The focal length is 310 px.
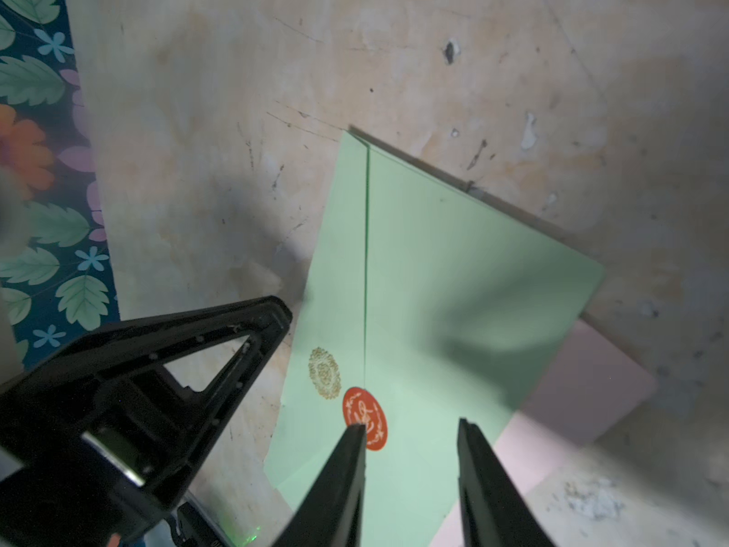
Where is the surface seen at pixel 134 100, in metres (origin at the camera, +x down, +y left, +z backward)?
(-0.142, 0.199, -0.293)

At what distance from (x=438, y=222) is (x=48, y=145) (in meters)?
0.540

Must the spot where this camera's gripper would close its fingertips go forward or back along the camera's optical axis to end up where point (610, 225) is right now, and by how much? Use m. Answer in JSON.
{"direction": "back", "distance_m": 0.019}

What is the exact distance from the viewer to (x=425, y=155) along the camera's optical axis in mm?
111

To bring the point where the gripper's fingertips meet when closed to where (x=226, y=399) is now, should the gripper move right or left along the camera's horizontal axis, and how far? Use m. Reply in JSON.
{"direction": "left", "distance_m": 0.071}

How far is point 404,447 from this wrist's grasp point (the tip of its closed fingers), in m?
0.051

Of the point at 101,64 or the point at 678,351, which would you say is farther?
the point at 101,64

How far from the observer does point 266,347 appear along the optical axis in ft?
0.487

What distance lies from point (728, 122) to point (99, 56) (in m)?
0.470

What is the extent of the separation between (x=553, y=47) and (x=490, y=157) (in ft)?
0.103

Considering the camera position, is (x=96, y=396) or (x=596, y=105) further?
(x=96, y=396)

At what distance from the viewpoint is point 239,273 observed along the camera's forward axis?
0.215 m

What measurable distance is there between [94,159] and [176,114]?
23.7cm

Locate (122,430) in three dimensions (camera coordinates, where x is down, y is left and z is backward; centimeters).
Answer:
(5.2, 8.5, -12.2)

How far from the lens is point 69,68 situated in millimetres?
430

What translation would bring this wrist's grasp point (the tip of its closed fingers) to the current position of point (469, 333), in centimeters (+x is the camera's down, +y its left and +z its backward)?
(-2.8, -2.6, -1.4)

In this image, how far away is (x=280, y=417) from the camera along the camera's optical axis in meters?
0.208

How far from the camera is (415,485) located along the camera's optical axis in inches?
5.46

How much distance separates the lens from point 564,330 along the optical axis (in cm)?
8.8

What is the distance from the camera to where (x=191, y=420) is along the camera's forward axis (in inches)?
5.55

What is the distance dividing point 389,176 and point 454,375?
0.255ft

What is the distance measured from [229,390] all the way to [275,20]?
165 millimetres

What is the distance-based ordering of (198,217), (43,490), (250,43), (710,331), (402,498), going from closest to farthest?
1. (710,331)
2. (43,490)
3. (402,498)
4. (250,43)
5. (198,217)

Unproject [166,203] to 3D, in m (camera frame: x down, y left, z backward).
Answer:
(-0.055, 0.164, -0.280)

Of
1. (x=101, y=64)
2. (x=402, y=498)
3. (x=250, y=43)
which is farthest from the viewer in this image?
(x=101, y=64)

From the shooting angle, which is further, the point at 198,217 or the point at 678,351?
the point at 198,217

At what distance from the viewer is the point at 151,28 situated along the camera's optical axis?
9.81 inches
